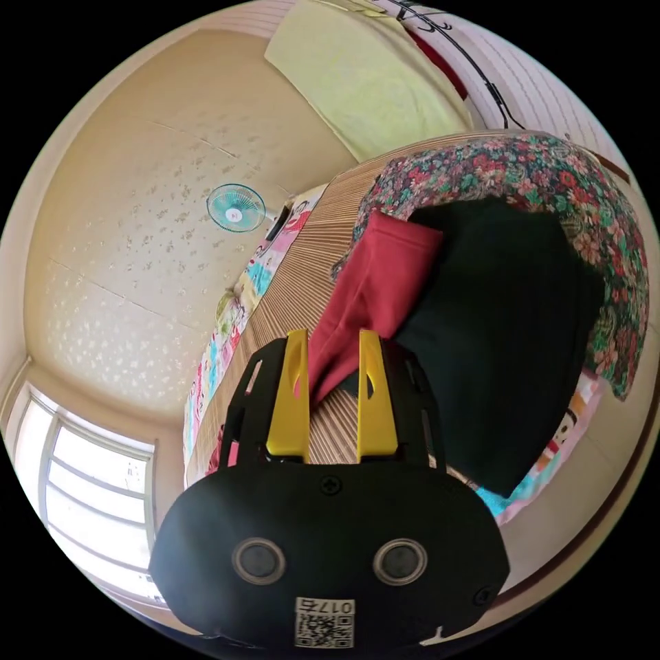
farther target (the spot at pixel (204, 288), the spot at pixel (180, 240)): the spot at pixel (204, 288)
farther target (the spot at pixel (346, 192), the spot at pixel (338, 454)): the spot at pixel (346, 192)
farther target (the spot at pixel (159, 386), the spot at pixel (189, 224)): the spot at pixel (159, 386)
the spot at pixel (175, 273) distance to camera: 127.8 cm
